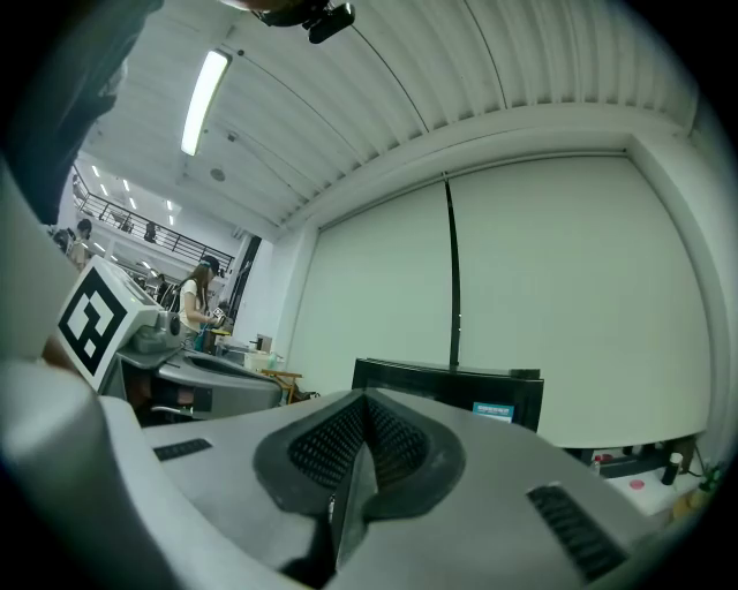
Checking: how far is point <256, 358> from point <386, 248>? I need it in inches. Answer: 58.4 inches
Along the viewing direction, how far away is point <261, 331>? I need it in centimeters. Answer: 207.5 centimeters
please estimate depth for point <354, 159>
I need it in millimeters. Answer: 1573 millimeters
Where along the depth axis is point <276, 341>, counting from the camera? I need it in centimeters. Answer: 178.0 centimeters
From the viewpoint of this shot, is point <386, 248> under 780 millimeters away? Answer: no
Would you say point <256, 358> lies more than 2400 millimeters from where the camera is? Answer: no
